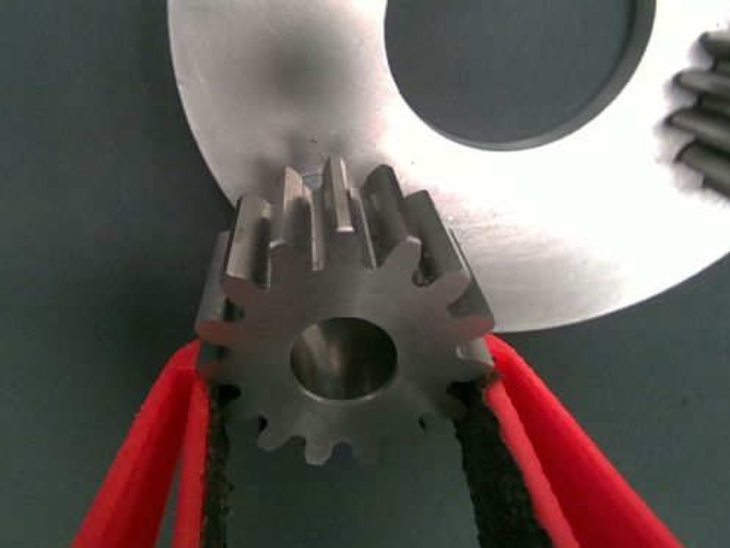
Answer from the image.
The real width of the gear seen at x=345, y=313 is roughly 1.5 inches.
